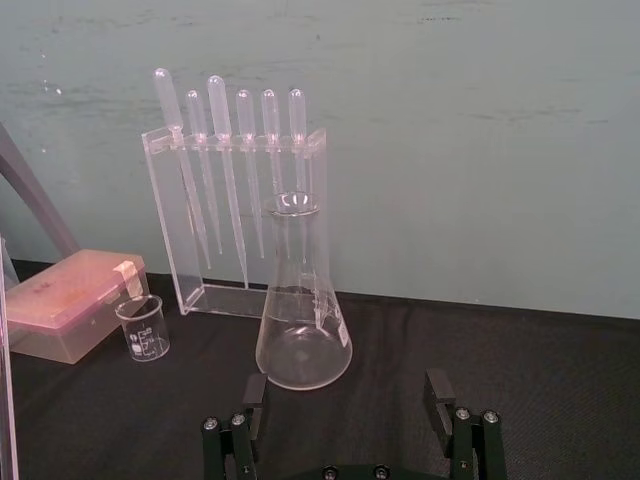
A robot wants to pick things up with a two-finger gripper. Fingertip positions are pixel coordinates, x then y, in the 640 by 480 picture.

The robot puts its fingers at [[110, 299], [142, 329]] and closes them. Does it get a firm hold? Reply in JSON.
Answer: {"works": false, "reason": "blocked"}

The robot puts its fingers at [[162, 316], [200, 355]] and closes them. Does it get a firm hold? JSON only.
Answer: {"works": false, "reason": "blocked"}

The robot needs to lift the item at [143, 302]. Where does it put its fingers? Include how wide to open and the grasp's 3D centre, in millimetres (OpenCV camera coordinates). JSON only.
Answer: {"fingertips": [[115, 348], [179, 325]], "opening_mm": 57, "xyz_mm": [-162, 83, 362]}

